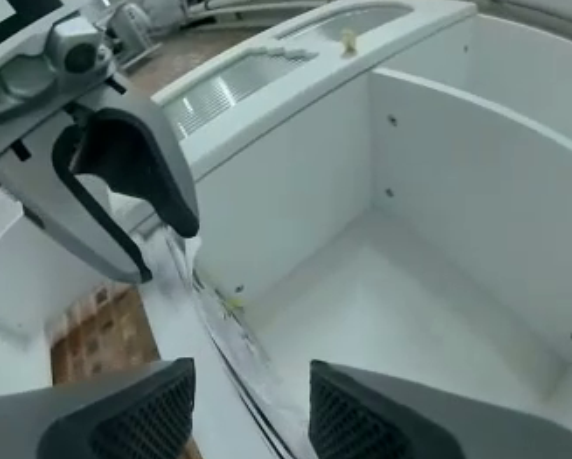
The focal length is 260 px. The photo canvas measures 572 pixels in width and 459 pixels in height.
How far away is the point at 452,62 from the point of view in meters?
0.372

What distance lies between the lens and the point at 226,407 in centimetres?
11.8

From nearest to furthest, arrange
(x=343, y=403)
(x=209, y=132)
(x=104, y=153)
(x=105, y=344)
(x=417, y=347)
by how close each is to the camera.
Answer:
(x=343, y=403) → (x=104, y=153) → (x=209, y=132) → (x=417, y=347) → (x=105, y=344)

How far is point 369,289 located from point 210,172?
27.6 centimetres

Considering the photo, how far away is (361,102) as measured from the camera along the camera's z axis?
300 millimetres

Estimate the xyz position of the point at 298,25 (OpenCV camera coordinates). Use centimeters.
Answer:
(3.4, -38.0, 43.1)

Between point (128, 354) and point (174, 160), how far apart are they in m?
0.528

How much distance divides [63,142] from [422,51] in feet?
1.386

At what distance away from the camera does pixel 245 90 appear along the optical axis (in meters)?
0.314

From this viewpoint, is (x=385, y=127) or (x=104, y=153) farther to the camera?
(x=385, y=127)

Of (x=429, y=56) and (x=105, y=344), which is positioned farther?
(x=105, y=344)

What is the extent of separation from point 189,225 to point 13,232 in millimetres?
506

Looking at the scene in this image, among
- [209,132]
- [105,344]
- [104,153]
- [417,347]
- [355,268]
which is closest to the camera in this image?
[104,153]

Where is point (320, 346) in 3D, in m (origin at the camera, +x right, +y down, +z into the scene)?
(0.050, 0.158, 0.350)

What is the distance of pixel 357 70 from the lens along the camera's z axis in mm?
271

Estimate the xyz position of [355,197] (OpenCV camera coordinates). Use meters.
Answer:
(0.107, -0.049, 0.405)

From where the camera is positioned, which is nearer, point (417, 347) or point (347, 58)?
point (347, 58)

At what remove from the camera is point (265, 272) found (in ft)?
1.226

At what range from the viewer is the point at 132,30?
221.9cm

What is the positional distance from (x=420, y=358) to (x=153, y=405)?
33.8 cm

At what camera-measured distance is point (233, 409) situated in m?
0.114

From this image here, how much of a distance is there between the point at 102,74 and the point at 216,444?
7.87 inches

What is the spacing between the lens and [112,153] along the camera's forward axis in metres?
0.145
